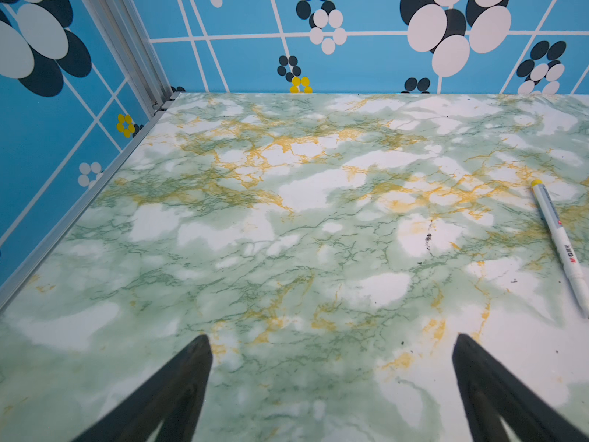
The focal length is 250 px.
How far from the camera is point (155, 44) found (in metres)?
0.395

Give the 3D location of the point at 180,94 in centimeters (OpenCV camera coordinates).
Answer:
(-18.7, -20.1, 43.7)

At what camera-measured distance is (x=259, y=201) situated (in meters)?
0.251

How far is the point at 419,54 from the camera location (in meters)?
0.344

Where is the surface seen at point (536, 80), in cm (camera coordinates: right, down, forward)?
(39.5, -21.4, 33.8)

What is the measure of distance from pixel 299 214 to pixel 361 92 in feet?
0.917

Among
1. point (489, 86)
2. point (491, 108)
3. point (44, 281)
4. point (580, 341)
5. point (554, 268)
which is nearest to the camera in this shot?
point (580, 341)

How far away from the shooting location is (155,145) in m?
0.323

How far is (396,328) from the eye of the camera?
0.545ft

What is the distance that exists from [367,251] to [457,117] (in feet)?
0.797

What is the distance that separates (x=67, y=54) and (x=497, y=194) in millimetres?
500

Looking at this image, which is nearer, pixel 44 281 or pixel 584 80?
pixel 44 281

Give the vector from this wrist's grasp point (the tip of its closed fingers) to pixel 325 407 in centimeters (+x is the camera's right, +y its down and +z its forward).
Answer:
(0.6, 5.6, 5.2)

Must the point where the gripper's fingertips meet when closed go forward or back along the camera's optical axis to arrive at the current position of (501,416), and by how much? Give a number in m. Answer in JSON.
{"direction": "back", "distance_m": 0.032}

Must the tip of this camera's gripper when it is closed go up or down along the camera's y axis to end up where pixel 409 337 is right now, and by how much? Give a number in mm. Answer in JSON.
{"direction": "down", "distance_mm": 28}

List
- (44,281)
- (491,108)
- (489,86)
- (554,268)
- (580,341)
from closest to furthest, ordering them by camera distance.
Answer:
1. (580,341)
2. (554,268)
3. (44,281)
4. (491,108)
5. (489,86)

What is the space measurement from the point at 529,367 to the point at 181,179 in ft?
1.071

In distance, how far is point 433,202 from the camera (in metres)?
0.223

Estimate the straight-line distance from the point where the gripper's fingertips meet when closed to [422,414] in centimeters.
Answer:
9.4

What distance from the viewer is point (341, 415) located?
14.5 centimetres

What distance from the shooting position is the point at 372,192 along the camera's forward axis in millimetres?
240

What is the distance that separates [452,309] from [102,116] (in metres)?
0.461

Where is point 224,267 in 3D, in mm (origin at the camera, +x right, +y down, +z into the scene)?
(-54, 34, 212)

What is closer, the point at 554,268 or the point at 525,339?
the point at 525,339

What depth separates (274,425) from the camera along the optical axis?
149 mm

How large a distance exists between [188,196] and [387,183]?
0.663 feet

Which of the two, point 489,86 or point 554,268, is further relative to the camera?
point 489,86
